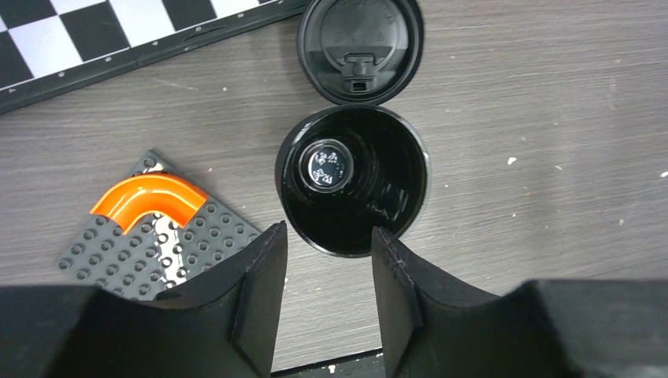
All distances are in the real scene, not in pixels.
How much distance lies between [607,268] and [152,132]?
54.7 centimetres

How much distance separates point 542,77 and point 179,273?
1.385 feet

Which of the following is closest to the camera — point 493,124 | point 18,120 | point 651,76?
point 18,120

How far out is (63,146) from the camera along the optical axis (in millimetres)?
281

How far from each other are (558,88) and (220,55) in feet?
1.172

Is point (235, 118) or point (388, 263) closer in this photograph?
point (388, 263)

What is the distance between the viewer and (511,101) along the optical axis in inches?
14.33

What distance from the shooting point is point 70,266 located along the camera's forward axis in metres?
0.285

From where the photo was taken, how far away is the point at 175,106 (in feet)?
0.967

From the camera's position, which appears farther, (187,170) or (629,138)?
(629,138)

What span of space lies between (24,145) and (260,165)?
7.46 inches

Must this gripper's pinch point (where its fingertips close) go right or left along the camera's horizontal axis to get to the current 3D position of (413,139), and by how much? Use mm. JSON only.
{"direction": "right", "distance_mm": 50}

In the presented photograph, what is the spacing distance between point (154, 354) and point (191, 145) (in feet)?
0.934

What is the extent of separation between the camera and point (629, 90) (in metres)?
0.395

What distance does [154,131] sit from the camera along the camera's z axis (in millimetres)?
294

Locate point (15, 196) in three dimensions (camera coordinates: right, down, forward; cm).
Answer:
(-26.4, 0.4, 27.9)

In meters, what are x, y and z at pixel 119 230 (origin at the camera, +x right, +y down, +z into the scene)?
(-0.186, 0.034, 0.292)

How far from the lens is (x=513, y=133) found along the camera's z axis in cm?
37.1

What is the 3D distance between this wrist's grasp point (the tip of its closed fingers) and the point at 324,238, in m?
0.058

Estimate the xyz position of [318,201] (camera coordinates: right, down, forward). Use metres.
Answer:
(-0.012, 0.008, 0.263)

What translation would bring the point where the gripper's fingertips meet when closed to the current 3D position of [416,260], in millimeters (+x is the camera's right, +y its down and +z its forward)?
(27, 3, -48)

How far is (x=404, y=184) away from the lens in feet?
0.726

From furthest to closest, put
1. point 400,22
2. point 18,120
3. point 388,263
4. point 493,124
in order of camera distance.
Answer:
point 493,124
point 18,120
point 400,22
point 388,263

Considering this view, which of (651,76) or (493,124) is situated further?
(651,76)

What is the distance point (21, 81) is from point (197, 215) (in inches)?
6.31

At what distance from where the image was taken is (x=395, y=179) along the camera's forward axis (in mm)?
230

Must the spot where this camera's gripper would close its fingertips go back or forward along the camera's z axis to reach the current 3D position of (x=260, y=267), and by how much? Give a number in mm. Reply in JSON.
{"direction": "back", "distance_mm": 55}
